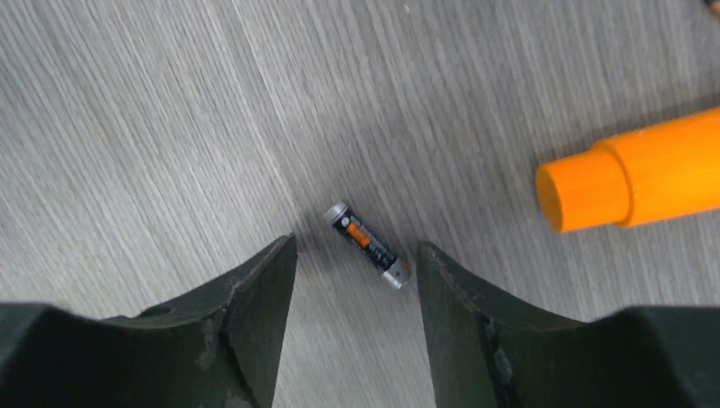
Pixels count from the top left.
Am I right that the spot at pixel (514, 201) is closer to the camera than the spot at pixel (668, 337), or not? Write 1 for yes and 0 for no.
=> 0
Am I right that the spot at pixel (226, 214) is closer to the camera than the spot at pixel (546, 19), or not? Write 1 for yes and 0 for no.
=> 0
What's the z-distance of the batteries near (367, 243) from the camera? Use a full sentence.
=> Relative to the camera, the batteries near (367, 243) sit at a depth of 0.144 m.
